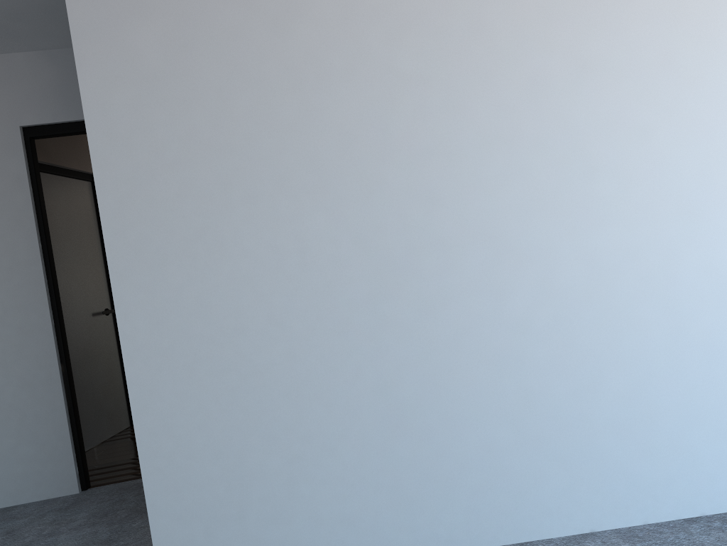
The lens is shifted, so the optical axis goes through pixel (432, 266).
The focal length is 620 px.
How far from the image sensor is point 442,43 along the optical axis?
7.11 feet

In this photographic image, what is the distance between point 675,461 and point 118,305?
79.9 inches

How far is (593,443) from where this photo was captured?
220 centimetres

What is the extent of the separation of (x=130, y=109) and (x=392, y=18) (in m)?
0.96

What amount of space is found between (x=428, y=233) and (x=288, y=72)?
739 mm

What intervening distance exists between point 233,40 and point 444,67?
0.74m

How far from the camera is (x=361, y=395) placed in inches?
86.4

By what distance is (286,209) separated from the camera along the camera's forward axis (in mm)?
2179

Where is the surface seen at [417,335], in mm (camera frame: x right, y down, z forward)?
(-53, 242, 2189)

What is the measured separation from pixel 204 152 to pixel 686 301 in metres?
1.76

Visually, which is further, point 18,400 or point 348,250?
point 18,400

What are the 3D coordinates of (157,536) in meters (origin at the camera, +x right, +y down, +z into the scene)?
(-0.97, 0.95, 2.20)

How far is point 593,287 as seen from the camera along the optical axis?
2.19 m

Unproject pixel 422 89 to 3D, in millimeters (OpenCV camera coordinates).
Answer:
(-32, -616, 2170)

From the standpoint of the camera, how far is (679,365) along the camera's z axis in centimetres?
220

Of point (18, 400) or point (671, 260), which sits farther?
point (18, 400)

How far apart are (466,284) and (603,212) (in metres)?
0.54

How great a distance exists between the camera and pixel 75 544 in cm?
280

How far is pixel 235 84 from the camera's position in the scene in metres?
2.17

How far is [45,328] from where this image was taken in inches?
139
